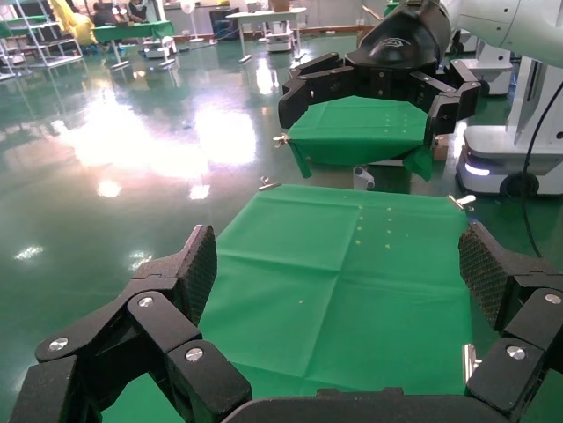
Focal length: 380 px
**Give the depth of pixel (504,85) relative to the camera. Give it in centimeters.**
It's about 336.2cm away.

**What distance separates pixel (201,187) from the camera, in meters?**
I'd say 2.559m.

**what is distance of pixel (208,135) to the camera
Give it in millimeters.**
Pixel (208,135) sits about 3298mm away.

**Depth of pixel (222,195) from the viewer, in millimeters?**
2458mm.

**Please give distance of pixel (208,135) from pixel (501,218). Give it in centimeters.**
About 234.9cm apart.

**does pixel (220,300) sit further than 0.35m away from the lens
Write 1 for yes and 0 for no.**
1

